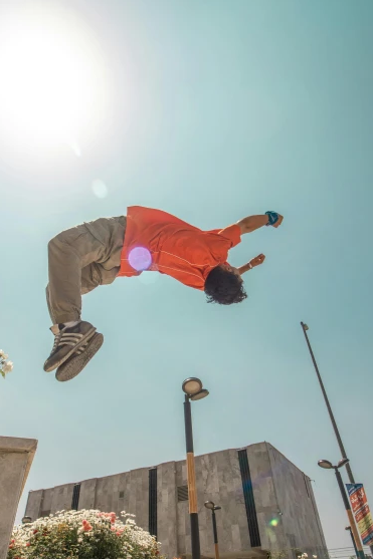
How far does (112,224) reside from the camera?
338cm

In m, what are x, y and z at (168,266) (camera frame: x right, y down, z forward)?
(-0.17, -0.12, 3.58)

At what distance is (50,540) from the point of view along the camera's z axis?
16.9ft

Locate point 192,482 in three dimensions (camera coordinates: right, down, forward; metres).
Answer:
(0.09, 3.19, 6.17)

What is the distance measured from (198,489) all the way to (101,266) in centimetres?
2546

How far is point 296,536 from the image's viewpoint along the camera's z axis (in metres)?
24.7

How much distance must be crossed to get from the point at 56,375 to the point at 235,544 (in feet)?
83.6

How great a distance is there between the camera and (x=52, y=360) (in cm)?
280

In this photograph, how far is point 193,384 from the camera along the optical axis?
694 cm

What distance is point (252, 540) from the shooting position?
75.2ft

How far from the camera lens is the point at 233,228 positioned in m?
3.75

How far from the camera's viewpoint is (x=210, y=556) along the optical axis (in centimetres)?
2482

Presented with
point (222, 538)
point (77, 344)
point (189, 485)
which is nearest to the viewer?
point (77, 344)

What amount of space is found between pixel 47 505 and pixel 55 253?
115 ft

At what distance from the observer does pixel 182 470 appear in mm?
27383

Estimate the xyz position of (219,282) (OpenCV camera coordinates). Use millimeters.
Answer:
(312, 30, 3825)

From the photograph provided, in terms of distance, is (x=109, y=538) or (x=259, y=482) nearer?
(x=109, y=538)

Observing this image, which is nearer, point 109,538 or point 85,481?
point 109,538

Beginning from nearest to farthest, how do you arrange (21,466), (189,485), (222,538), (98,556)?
1. (21,466)
2. (98,556)
3. (189,485)
4. (222,538)

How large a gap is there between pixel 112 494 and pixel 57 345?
30.1m

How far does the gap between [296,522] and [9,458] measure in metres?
29.4

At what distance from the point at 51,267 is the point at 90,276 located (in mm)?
505

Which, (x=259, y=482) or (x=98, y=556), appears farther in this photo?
(x=259, y=482)
